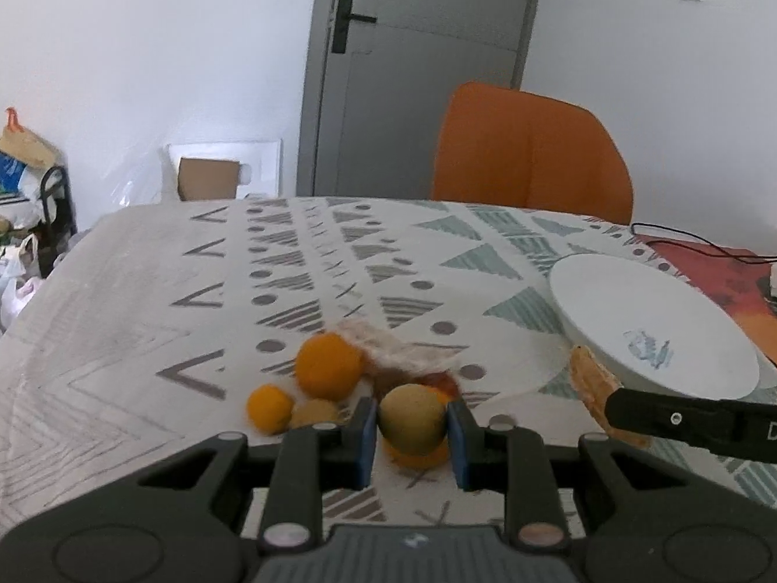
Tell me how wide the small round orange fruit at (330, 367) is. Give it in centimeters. 3.7 centimeters
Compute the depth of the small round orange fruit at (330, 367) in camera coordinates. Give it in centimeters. 23.0 centimeters
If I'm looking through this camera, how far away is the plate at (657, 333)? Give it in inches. 13.9 inches
